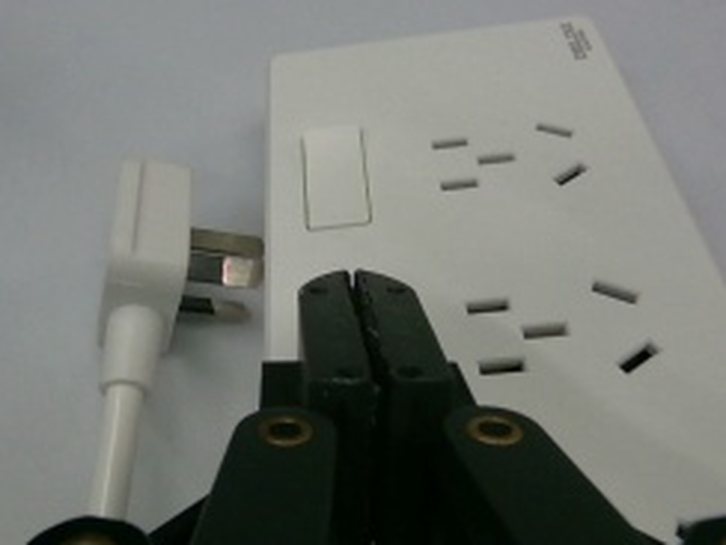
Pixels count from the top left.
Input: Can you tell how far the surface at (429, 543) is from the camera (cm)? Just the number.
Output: 7.4
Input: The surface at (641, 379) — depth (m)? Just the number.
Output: 0.113
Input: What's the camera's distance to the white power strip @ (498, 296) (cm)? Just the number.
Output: 12.4
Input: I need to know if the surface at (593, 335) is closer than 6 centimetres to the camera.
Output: no
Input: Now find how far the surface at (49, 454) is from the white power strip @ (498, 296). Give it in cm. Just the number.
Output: 10.1
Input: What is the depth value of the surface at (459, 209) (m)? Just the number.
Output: 0.137
